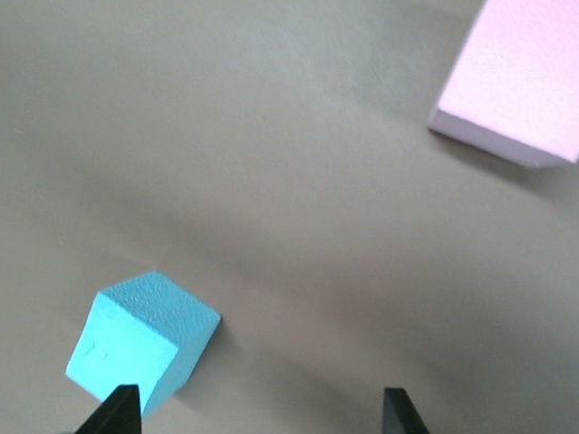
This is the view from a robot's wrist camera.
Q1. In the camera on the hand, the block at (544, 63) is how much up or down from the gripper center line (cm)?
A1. A correction of 13.6 cm up.

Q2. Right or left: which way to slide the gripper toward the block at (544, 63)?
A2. Should be right.

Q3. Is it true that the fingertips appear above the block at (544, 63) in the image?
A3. No.

